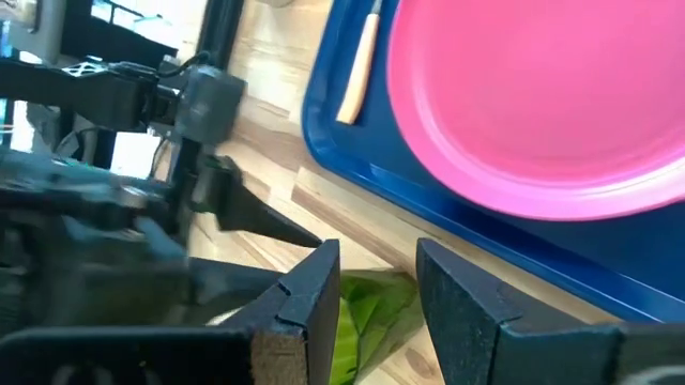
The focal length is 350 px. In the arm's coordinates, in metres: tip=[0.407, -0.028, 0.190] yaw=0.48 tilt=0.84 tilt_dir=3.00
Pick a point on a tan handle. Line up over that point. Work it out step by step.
Tan handle: at (353, 101)
Going straight down, the gripper lands at: (543, 236)
Gap right in the image ≈ -0.162 m
Gap up in the image ≈ 0.134 m
Image right, in the arm's axes = (cos(yaw), sin(yaw)) = (cos(0.48), sin(0.48)) = (0.887, 0.462)
Image up, in the arm's axes = (-sin(yaw), cos(yaw)) = (-0.462, 0.887)
Move = gap right × image right + gap up × image up = -0.162 × (0.887, 0.462) + 0.134 × (-0.462, 0.887) = (-0.206, 0.044) m
Goal = tip + move = (0.407, -0.028) + (-0.206, 0.044) = (0.201, 0.016) m
Length of the move = √((-0.206)² + 0.044²) = 0.211 m
Lined up before the move (within 0.02 m)? 0.211 ≥ 0.02, so no
